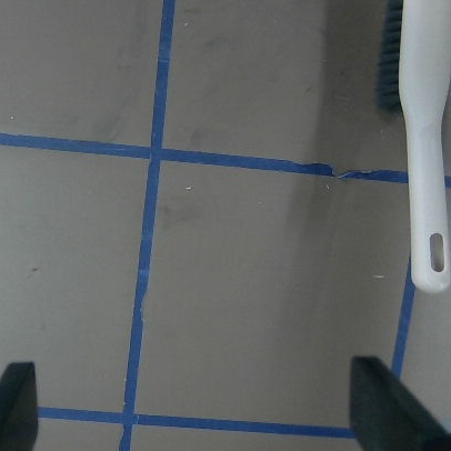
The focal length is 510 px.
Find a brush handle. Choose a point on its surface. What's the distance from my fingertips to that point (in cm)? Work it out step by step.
Where the fingertips would meet: pixel (191, 374), depth ≈ 16.0 cm
Brush handle: pixel (430, 253), depth ≈ 36.9 cm
Ahead = object depth − fingertip depth = 36.9 − 16.0 = 20.9 cm
Right of the fingertips ≈ 18.6 cm
Down from the fingertips ≈ -0.8 cm
Total distance = √(ahead² + right² + down²) = √(20.9² + 18.6² + (-0.8)²) = 28.0 cm
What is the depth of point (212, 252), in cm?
44.9
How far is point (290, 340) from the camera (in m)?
0.462
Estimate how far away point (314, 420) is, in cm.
47.2
